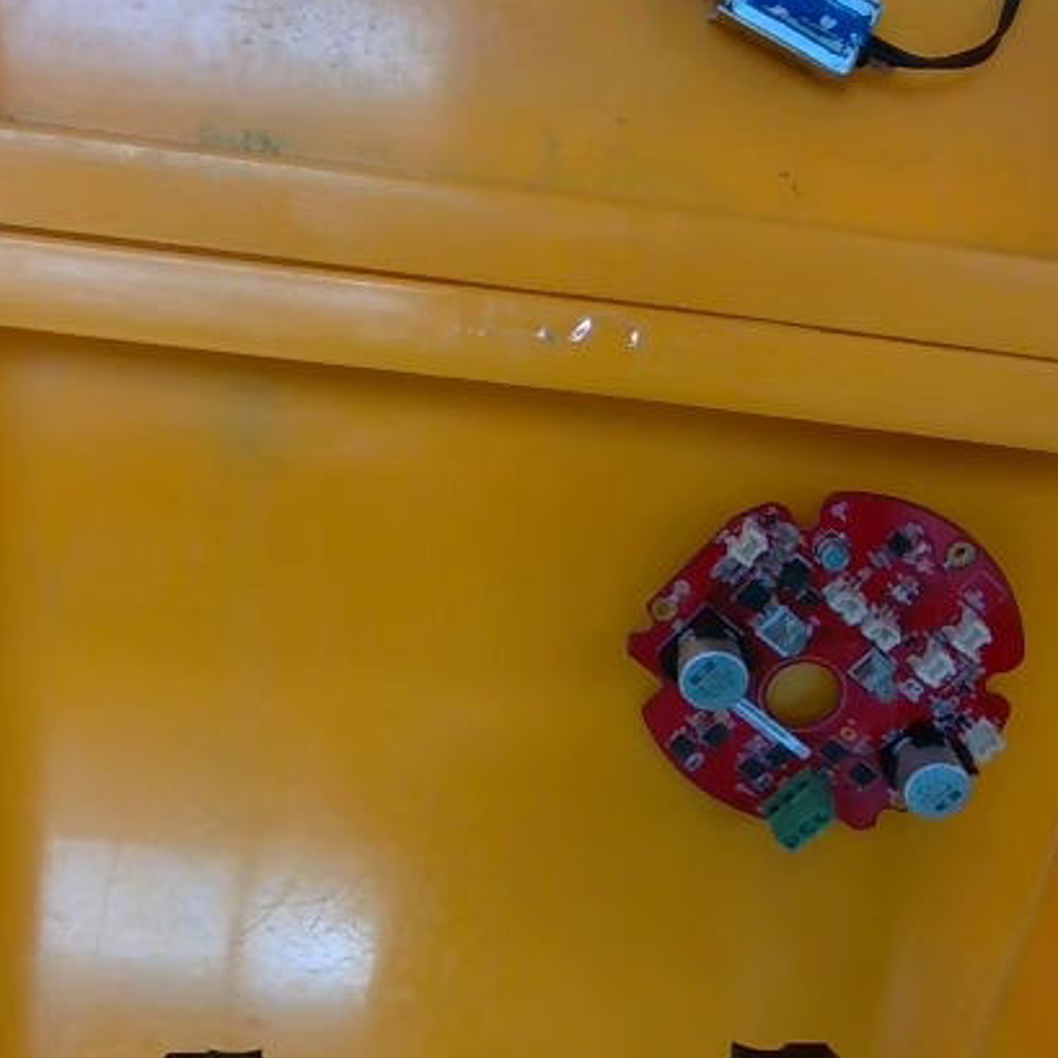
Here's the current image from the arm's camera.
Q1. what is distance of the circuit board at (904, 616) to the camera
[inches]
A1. 9

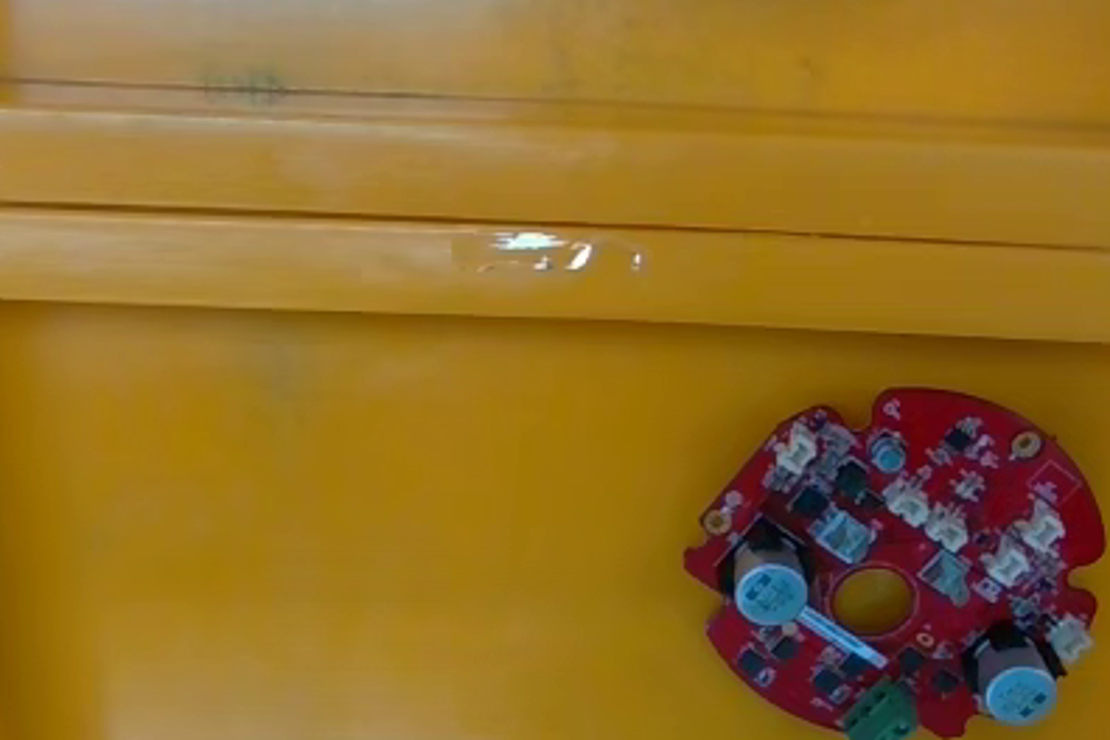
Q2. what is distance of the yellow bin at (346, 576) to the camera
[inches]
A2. 11

